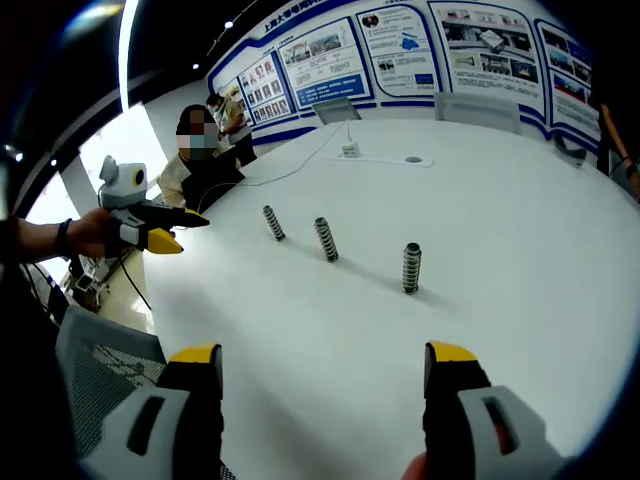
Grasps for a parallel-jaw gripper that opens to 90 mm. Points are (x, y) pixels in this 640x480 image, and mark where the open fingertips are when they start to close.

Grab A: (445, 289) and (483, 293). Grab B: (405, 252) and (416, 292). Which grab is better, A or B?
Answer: B

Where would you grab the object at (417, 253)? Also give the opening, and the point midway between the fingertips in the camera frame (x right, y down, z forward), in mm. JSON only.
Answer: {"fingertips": [[392, 270], [431, 272]], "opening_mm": 37, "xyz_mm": [81, 22, 182]}

